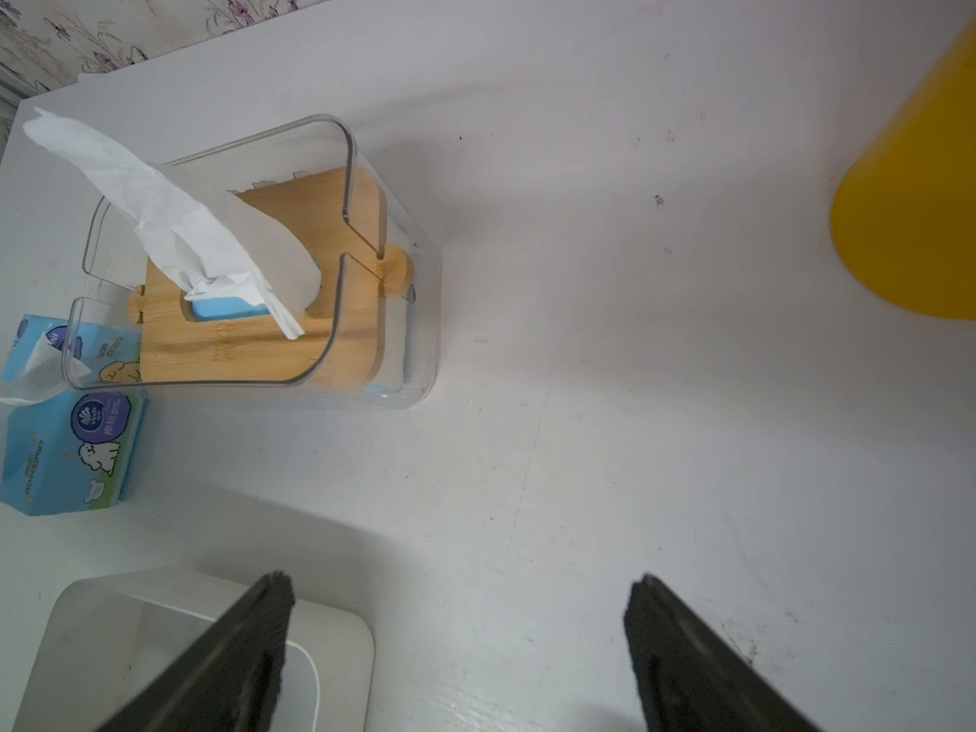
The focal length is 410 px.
| sideways move to the blue tissue paper pack | 28.3 centimeters left |
| remaining stroke from the fingertips to the blue tissue paper pack | 18.5 centimeters |
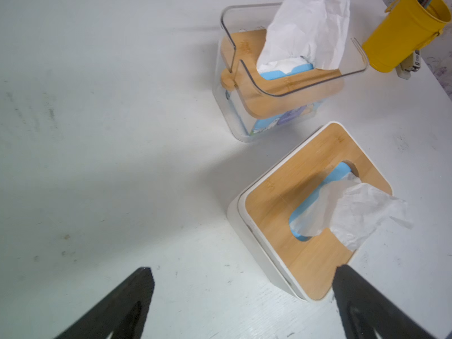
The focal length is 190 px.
| sideways move to the white tissue paper at <307, 31> | 8.3 centimeters right |
| remaining stroke from the fingertips to the white tissue paper at <307, 31> | 23.7 centimeters |
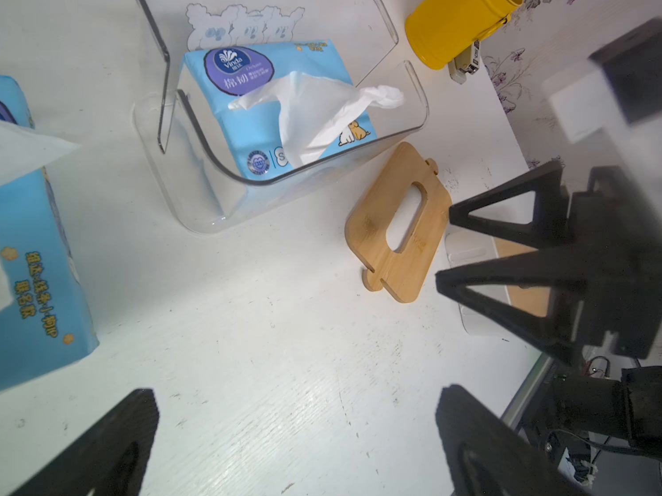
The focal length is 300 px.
| sideways move to the tissue at <323, 104> | 1.6 centimeters right |
| remaining stroke from the fingertips to the blue pack at <232, 71> | 15.9 centimeters |
